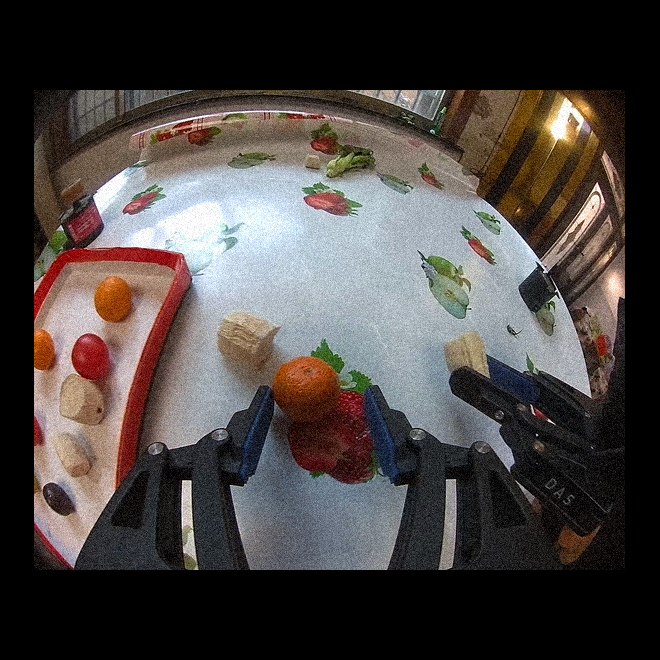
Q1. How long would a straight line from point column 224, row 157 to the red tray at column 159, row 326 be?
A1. 38.2 cm

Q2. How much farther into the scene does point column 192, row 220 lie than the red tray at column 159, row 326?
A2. 8.6 cm

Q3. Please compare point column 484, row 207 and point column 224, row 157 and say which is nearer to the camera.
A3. Point column 224, row 157

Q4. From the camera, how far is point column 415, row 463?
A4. 6.6 cm

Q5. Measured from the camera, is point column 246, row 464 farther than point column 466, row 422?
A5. Nope

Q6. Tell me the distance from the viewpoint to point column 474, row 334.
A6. 11.8 cm

